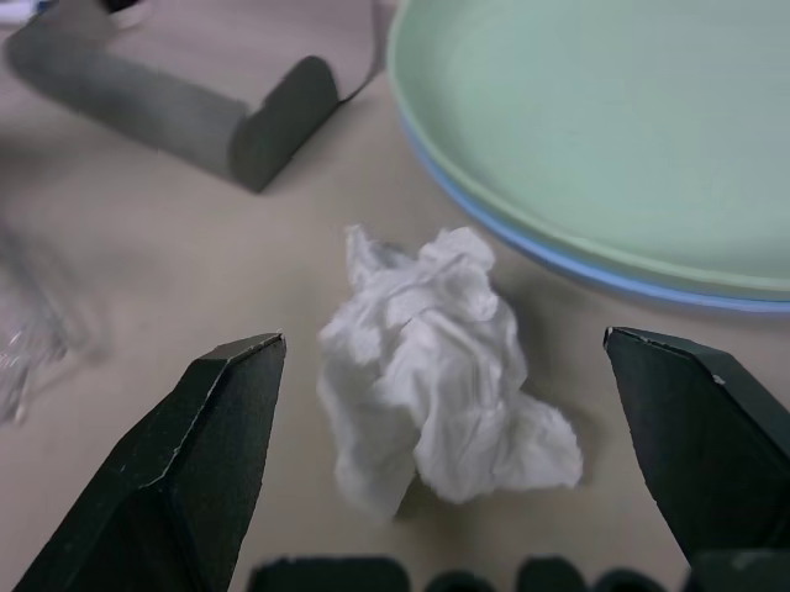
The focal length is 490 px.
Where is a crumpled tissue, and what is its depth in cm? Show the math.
Location: (432, 366)
Endpoints: (419, 249), (464, 502)
Apparent size = √((464 - 419)² + (502 - 249)²) = 257 px
Real size ≈ 5.7 cm
Depth = focal length · real size / apparent size = 490 · 5.7 / 257 = 10.9 cm
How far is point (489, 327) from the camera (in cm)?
11.0
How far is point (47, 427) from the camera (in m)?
0.145
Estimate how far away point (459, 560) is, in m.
0.111
